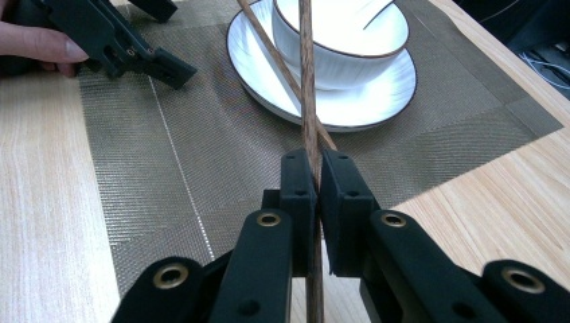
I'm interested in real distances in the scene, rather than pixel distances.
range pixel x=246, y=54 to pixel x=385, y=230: 0.248 metres
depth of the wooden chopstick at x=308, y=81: 0.140 metres
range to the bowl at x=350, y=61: 0.211 metres
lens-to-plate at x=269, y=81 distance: 0.272 metres
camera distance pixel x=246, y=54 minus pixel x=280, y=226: 0.208 metres
